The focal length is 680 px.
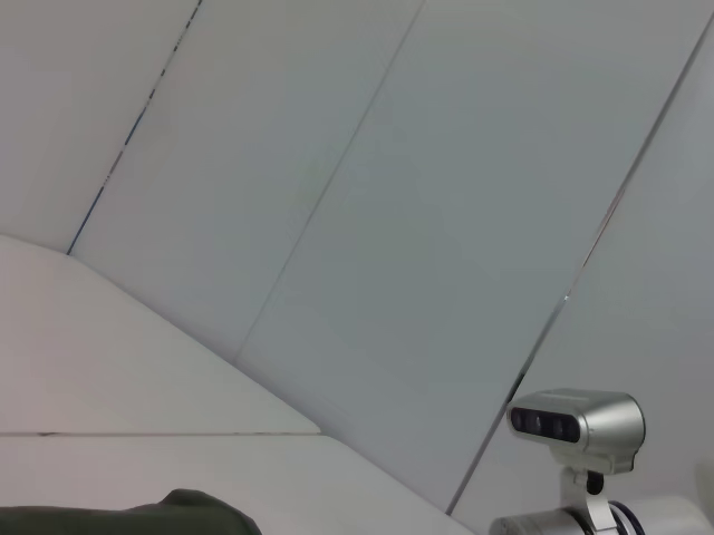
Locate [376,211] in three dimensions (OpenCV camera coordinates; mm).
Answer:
(39, -86, 960)

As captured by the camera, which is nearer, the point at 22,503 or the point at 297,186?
the point at 22,503

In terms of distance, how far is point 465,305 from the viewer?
2.907 ft

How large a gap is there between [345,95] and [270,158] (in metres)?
0.149

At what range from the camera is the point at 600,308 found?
820mm

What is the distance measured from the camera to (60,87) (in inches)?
40.07

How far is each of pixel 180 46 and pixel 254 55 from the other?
5.79 inches

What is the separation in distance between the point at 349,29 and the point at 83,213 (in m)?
0.532

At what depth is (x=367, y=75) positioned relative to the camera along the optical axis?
1.004m

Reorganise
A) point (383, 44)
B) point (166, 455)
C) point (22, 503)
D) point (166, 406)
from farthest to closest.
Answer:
1. point (383, 44)
2. point (166, 406)
3. point (166, 455)
4. point (22, 503)

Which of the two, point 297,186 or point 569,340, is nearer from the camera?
point 569,340

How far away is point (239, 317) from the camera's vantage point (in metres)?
1.021

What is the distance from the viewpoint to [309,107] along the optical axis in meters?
1.033

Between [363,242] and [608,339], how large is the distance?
346mm

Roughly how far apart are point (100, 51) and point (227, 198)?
0.951 feet

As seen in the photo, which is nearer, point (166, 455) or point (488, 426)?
point (166, 455)

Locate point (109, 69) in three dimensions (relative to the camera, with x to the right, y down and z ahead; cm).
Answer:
(-37.2, -31.5, 106.7)

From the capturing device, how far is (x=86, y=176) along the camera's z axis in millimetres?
1119

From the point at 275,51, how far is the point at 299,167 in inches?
7.97

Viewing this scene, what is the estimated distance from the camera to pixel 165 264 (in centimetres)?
108.8

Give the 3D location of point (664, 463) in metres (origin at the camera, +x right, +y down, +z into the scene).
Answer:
(0.354, 0.215, 0.771)

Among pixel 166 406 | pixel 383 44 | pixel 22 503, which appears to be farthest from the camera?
pixel 383 44

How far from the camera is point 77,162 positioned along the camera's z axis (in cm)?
109.5
